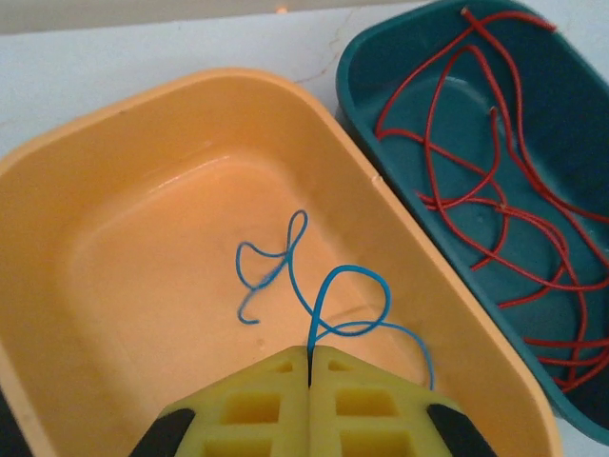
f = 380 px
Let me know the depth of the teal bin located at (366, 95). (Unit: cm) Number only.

25.2

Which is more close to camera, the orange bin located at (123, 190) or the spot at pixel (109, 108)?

spot at pixel (109, 108)

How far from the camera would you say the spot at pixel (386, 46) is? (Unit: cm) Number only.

22.2

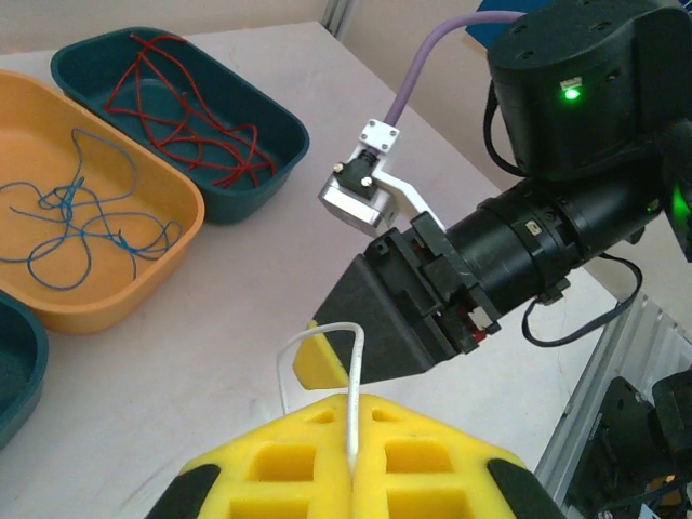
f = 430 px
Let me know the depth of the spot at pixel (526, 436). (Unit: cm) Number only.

44.1

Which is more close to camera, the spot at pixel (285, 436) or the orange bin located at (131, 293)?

spot at pixel (285, 436)

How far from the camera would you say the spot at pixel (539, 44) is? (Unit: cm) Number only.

17.0

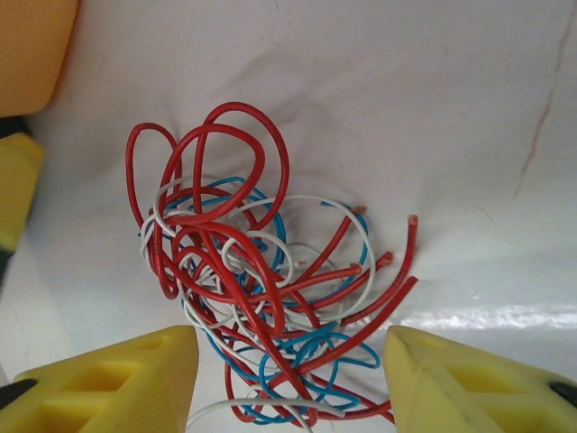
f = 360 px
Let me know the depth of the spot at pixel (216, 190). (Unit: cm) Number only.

17.2

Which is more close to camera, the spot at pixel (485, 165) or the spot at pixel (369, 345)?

spot at pixel (485, 165)

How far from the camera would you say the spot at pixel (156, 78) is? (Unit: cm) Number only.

18.8

